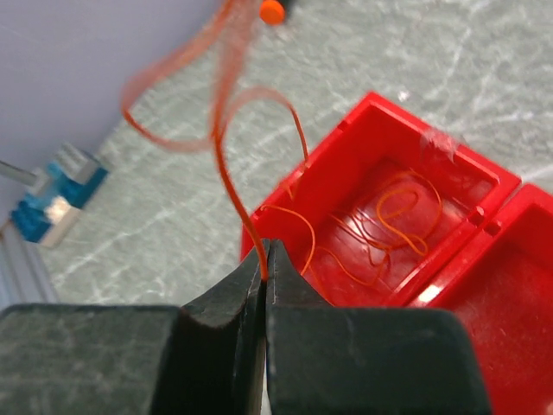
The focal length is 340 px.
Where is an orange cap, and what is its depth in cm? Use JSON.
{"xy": [277, 15], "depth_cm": 41.7}
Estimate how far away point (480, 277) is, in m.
0.250
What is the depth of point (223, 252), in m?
0.350
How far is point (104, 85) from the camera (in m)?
0.484
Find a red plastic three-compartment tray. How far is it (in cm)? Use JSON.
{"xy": [485, 268], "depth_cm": 25.1}
